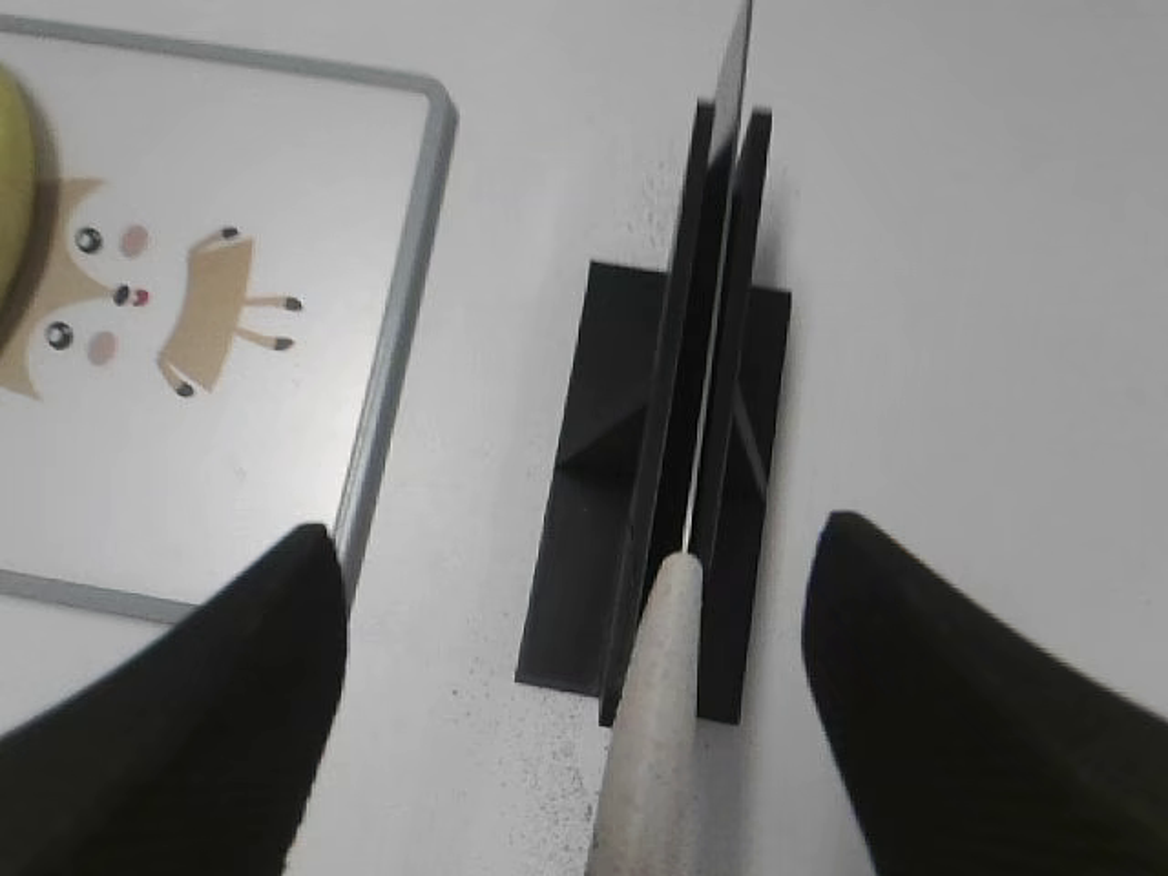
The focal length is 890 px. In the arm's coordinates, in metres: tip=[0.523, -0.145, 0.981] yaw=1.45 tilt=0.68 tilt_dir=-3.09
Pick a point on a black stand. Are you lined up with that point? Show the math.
Black stand: at (566, 652)
Going straight down, the gripper lands at: (627, 605)
Gap right in the picture ~ -0.030 m
Gap up in the picture ~ -0.013 m
Picture right, in the arm's axes = (cos(yaw), sin(yaw)) = (cos(1.45), sin(1.45)) = (0.121, 0.993)
Picture up, in the arm's axes = (-sin(yaw), cos(yaw)) = (-0.993, 0.121)
Move = gap right * picture right + gap up * picture up = -0.030 * (0.121, 0.993) + (-0.013) * (-0.993, 0.121) = (0.009, -0.031) m
Target = tip + move = (0.523, -0.145) + (0.009, -0.031) = (0.532, -0.176) m
Distance to move = sqrt(0.009**2 + (-0.031)**2) = 0.032 m
Lined up (within 0.02 m)? 0.032 >= 0.02, so no
